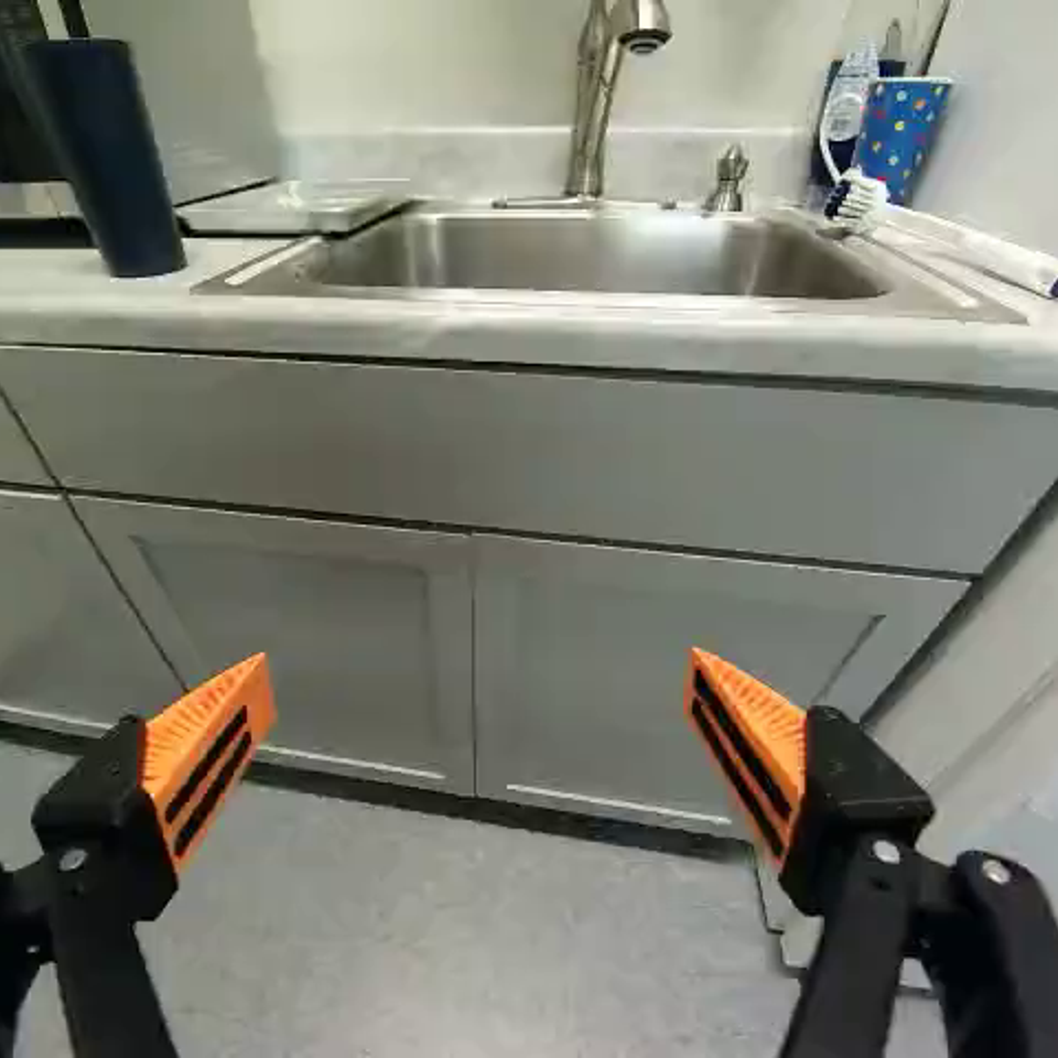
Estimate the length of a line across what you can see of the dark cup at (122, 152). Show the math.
True size ≈ 7.6 cm
Edges: (64, 168), (155, 144)
Size in the image = √((155 − 64)² + (168 − 144)²) = 94 px
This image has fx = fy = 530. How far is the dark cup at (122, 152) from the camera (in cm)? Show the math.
Depth = focal length × true size / size in the image = 530 × 7.6 / 94 = 42.9 cm
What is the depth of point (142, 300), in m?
0.430
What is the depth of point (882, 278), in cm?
44.1
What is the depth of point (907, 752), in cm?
54.0
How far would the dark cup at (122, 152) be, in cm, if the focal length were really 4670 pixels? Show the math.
Depth = focal length × true size / size in the image = 4670 × 7.6 / 94 = 377.6 cm
